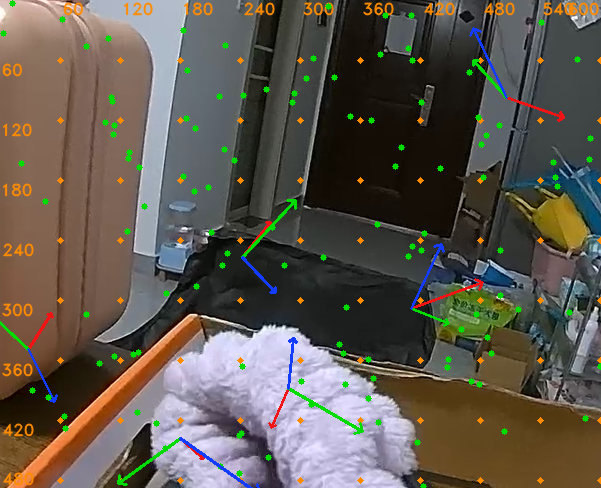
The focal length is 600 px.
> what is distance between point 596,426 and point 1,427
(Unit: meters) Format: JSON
{"value_m": 0.34}
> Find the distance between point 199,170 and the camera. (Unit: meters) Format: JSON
{"value_m": 3.01}
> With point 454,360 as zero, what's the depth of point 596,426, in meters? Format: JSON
{"value_m": -2.05}
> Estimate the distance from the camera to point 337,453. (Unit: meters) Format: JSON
{"value_m": 0.11}
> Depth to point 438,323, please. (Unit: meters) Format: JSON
{"value_m": 2.57}
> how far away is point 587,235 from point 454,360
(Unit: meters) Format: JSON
{"value_m": 0.74}
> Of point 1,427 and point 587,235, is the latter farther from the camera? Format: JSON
{"value": true}
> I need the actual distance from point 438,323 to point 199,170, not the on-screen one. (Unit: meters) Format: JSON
{"value_m": 1.39}
